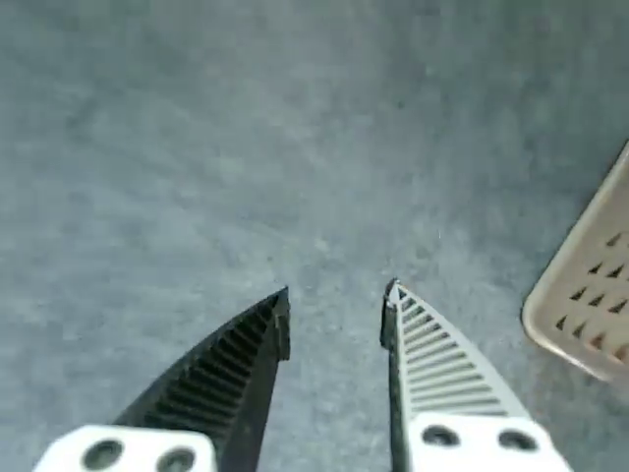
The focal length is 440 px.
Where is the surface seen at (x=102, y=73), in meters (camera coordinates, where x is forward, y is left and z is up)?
(0.253, 0.119, 0.092)

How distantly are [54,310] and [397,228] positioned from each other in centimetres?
20.1

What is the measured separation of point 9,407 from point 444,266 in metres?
0.26

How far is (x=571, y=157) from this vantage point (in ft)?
0.80

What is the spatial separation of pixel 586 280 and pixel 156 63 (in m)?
0.25

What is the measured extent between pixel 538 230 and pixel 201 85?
20.3 centimetres

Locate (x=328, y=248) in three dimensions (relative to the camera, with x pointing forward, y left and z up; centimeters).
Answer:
(24.9, -0.9, -0.7)

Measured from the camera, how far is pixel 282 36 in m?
0.25

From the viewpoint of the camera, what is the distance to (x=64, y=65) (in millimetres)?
253

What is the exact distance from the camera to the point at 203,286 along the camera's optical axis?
0.25 m

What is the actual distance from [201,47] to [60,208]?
122mm

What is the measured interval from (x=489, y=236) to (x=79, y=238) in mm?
231

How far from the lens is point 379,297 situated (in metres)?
0.25

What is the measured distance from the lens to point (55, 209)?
25.4cm

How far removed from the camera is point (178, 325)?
25.3 cm

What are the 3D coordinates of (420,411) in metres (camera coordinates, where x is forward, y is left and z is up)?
(0.084, -0.020, -0.033)

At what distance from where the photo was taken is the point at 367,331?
0.816 feet

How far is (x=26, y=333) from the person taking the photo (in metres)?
0.26
